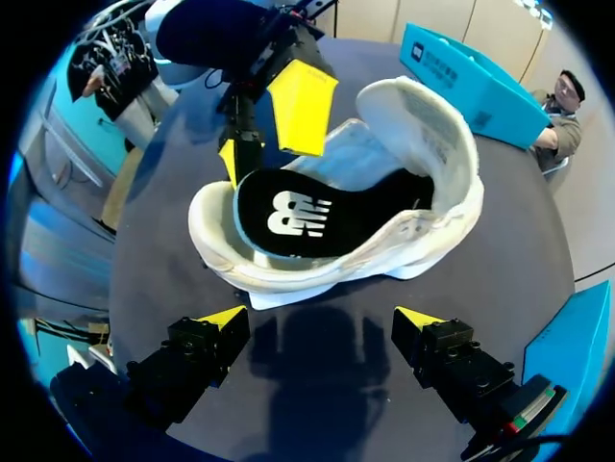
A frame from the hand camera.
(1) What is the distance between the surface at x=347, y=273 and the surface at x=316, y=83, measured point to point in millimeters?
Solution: 102
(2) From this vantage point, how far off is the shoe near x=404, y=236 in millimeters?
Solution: 103
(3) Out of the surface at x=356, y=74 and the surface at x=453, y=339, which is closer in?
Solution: surface at x=453, y=339
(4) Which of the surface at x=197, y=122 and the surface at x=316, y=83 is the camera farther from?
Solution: surface at x=197, y=122
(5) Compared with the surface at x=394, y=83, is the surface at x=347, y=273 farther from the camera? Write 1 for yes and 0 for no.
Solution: 1
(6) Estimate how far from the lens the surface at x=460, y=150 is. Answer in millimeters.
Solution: 65
